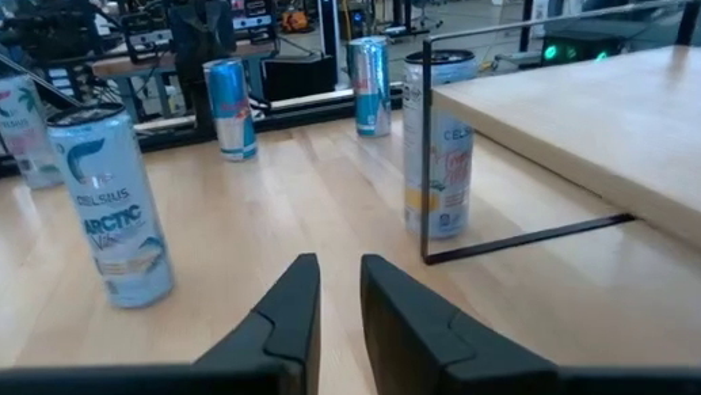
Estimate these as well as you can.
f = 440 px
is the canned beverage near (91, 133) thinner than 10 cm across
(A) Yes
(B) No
(A)
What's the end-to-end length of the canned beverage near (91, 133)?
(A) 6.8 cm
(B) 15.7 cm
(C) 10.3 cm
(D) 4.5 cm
(B)
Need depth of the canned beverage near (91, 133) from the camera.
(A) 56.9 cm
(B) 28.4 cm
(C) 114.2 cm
(B)
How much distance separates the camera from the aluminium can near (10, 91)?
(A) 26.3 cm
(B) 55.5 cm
(B)
